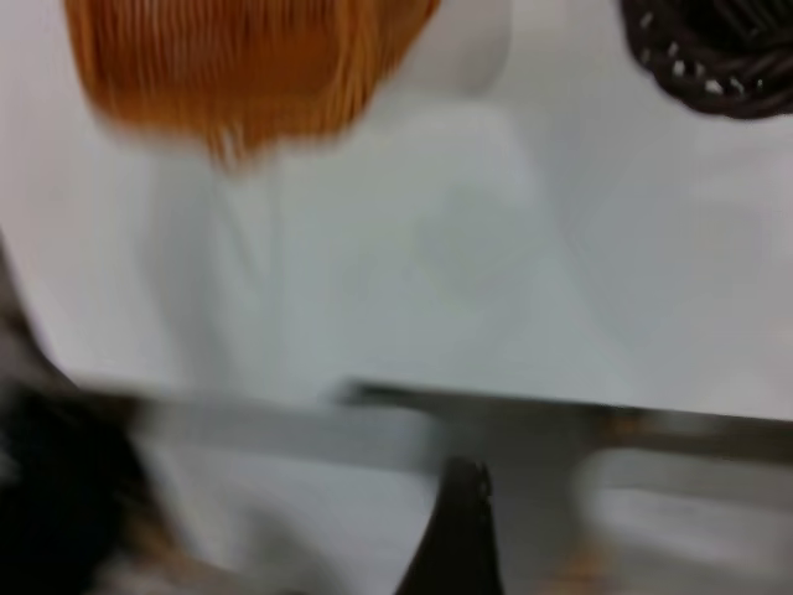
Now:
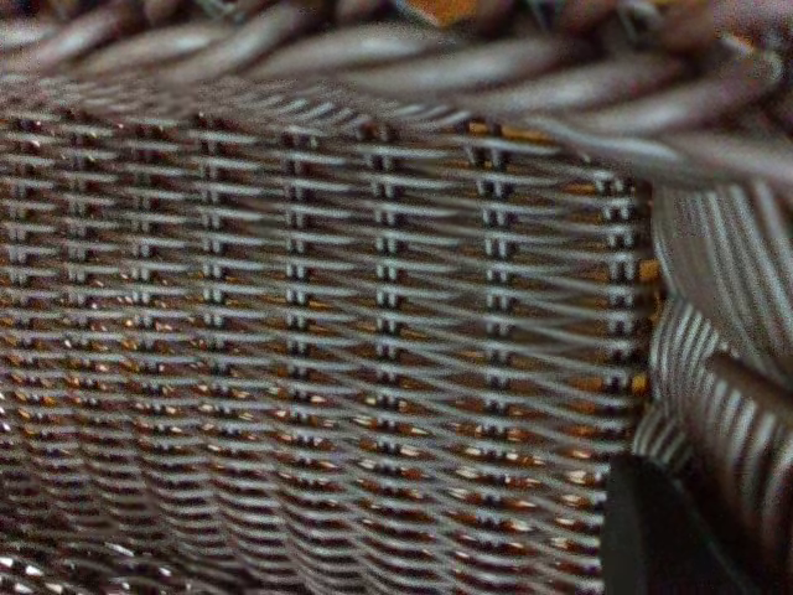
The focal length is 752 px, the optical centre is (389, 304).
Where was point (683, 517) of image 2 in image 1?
on the gripper
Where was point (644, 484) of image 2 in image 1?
on the gripper
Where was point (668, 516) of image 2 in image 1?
on the gripper
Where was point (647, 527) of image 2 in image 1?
on the gripper
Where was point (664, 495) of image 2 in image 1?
on the gripper
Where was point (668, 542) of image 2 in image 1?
on the gripper
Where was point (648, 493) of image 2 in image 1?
on the gripper
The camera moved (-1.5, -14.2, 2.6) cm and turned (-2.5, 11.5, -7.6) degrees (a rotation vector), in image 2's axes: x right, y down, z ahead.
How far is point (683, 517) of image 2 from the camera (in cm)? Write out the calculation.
Same point in image 1: it moves with the camera, so can't triangulate
Estimated depth ≈ 10.3 cm
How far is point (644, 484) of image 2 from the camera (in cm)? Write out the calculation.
Same point in image 1: it moves with the camera, so can't triangulate
Estimated depth ≈ 11.1 cm
